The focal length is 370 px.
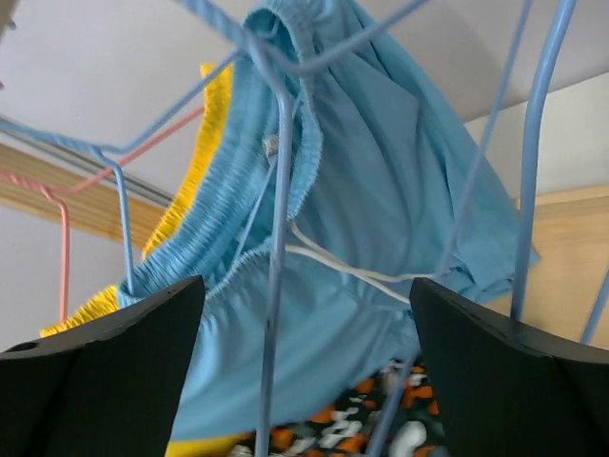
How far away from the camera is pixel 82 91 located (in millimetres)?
655

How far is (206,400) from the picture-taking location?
0.29 meters

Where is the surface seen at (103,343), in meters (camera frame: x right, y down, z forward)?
(-0.045, 0.025, 0.079)

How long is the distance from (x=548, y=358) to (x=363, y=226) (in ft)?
1.03

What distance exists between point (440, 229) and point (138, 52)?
51.7 centimetres

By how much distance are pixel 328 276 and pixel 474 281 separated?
243 mm

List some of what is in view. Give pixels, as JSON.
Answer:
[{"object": "bare blue wire hanger", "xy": [276, 239]}]

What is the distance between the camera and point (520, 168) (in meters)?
0.55

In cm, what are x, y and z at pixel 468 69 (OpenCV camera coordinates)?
(23.7, -23.7, 54.2)

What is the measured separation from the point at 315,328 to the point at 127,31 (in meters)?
0.50

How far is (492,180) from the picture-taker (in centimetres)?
43.0

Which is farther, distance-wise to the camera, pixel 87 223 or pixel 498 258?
pixel 498 258

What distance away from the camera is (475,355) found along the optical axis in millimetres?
93

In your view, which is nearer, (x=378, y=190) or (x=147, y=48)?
(x=378, y=190)

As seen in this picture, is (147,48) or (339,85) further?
(147,48)

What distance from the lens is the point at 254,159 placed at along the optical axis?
0.990 ft

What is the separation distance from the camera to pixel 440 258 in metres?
0.49

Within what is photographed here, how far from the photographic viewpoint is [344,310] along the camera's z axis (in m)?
0.38
